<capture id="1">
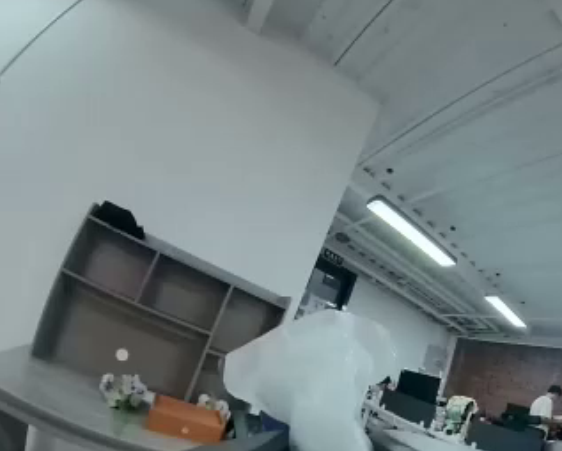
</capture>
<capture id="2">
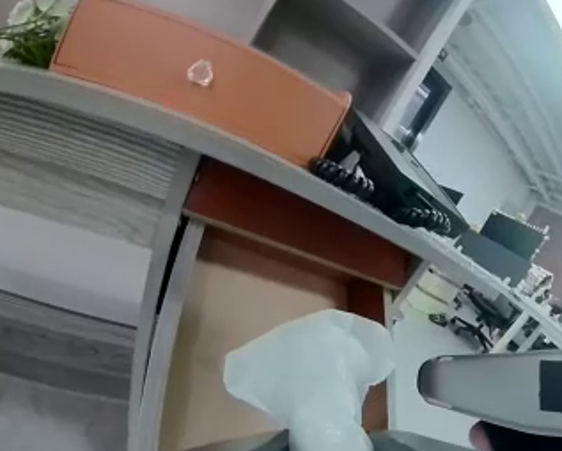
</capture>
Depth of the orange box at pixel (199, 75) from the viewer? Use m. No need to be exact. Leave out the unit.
0.2
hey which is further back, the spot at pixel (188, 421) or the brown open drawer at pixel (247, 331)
brown open drawer at pixel (247, 331)
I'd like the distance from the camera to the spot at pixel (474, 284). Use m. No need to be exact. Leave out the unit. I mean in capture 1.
2.9
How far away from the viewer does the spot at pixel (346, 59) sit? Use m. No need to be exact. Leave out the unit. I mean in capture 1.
1.7
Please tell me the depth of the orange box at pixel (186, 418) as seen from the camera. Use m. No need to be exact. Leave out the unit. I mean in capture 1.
0.7
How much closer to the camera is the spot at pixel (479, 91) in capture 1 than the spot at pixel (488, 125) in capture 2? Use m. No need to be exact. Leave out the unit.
1.9
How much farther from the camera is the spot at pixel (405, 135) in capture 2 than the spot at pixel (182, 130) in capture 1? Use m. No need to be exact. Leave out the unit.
2.2
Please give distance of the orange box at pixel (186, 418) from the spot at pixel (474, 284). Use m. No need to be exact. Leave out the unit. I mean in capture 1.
3.6
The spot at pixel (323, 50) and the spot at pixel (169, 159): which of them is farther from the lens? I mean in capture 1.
spot at pixel (323, 50)
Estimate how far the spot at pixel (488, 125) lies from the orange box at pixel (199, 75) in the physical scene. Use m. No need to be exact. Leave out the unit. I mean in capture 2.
4.6
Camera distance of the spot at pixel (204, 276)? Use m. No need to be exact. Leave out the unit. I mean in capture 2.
0.2
